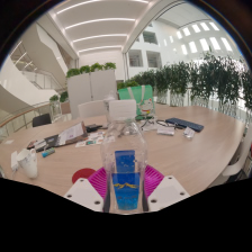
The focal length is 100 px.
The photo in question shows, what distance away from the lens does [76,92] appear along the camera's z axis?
271.2 centimetres

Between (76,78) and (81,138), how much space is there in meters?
2.92

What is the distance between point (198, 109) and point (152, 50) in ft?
22.25

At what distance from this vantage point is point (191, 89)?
2275 mm

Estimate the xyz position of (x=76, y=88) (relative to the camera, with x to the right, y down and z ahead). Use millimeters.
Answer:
(-1568, -1175, 2667)

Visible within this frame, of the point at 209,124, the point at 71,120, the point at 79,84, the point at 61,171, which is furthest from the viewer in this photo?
the point at 79,84

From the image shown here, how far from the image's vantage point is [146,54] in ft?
18.11

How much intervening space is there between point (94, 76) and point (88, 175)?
10.067 feet

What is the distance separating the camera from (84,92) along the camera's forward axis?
277.6cm

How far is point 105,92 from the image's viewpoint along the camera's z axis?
2913 mm

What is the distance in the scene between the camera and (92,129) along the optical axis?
62.4 cm

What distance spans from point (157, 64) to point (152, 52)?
42.26 inches

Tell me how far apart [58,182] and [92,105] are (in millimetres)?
992

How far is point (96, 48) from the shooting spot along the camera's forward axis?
5.59 meters

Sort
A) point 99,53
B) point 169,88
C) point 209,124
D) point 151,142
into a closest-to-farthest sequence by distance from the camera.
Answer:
point 151,142 → point 209,124 → point 169,88 → point 99,53

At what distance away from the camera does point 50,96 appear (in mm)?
4233

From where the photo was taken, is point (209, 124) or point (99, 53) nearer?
point (209, 124)

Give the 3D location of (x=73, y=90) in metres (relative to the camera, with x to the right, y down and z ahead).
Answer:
(-1.686, -1.111, 2.662)

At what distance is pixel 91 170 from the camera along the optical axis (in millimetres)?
282

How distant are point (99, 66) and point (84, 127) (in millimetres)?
2952

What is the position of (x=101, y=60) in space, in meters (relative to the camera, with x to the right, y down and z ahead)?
(-1.848, -4.861, 5.964)

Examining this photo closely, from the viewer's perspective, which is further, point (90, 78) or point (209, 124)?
point (90, 78)
